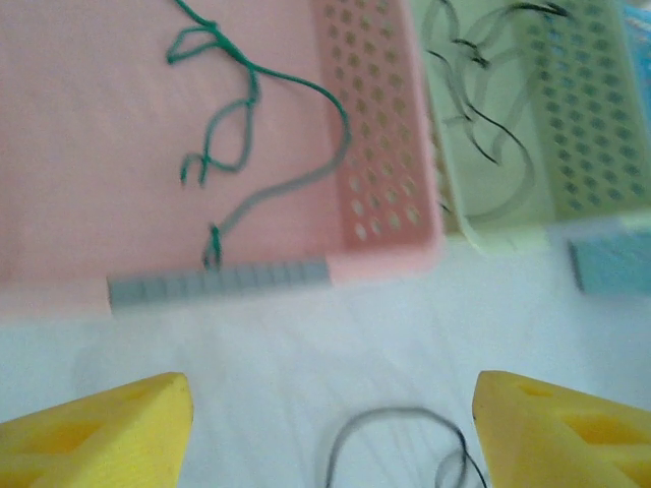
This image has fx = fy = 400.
- How far are you from the green basket at pixel (582, 127)? Measure from the fingertips. Answer in centimetres.
- 34.7 centimeters
- I want to know how far the pink basket at pixel (100, 121) is from the camera. Answer in centimetres.
- 20.7 centimeters
- In the wrist view, how should the gripper be shifted to sit in line with the pink basket at pixel (100, 121), in centimetres?
- 12.1 centimeters to the left, 4.0 centimeters up
